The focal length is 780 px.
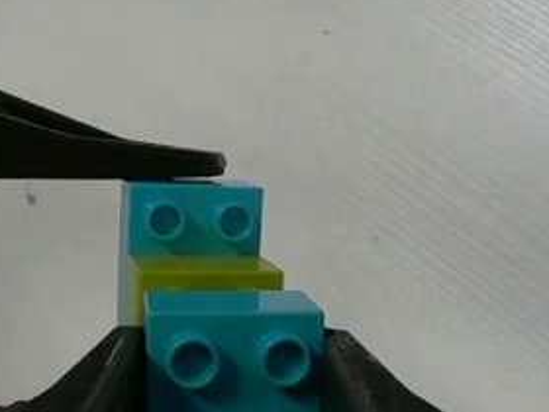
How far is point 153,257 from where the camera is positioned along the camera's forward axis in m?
0.17

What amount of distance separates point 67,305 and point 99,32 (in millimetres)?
177

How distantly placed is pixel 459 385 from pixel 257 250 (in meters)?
0.20

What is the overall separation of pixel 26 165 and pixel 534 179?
244 millimetres

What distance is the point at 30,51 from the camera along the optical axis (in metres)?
0.53

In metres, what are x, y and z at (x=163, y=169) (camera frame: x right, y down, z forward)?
(-0.027, -0.009, 0.186)

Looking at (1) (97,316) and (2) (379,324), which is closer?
(2) (379,324)

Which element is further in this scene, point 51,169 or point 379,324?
point 379,324

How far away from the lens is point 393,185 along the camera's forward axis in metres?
0.38

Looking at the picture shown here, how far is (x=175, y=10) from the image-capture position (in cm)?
46.8

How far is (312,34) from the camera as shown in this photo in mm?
416

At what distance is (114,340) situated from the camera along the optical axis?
5.28 inches

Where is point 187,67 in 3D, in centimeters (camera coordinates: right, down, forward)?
(-5.2, -8.1, 45.6)

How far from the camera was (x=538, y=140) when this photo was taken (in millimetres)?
348

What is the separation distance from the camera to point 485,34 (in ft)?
1.21

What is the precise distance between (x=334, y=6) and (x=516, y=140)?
123mm

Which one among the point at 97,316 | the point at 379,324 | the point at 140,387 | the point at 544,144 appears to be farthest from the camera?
the point at 97,316

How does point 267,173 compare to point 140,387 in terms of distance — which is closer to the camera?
point 140,387

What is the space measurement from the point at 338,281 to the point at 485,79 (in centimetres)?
11.8

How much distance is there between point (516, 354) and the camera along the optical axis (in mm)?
337

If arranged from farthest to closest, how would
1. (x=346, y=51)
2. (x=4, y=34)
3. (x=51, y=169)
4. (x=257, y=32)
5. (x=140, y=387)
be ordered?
1. (x=4, y=34)
2. (x=257, y=32)
3. (x=346, y=51)
4. (x=51, y=169)
5. (x=140, y=387)

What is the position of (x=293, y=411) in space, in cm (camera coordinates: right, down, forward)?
(0.3, 3.6, 13.6)

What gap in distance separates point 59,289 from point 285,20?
0.711ft
